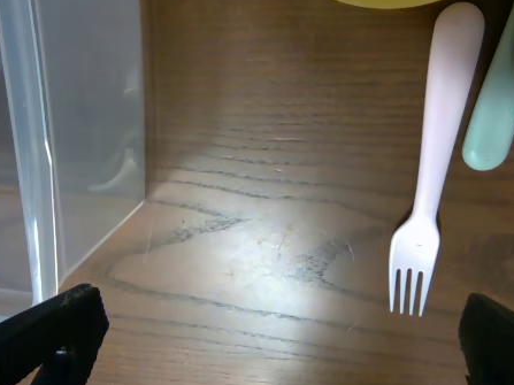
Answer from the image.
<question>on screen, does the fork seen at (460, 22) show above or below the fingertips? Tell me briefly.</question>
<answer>In the camera image, the fork seen at (460, 22) is above the fingertips.</answer>
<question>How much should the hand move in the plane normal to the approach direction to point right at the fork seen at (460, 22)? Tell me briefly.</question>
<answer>Move the gripper 3.2 inches right and 2.7 inches up.</answer>
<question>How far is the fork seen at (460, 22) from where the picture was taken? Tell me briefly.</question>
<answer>Maybe 6.5 inches.</answer>
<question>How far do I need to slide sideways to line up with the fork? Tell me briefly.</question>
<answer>3.2 inches right, more or less.</answer>
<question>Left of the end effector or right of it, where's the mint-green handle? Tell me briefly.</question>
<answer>Pretty sure it's right.</answer>
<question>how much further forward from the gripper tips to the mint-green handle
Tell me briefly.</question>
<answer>Roughly 3.9 inches.</answer>
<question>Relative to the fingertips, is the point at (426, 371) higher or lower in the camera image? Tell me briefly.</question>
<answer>The point at (426, 371) is lower in the camera image.</answer>
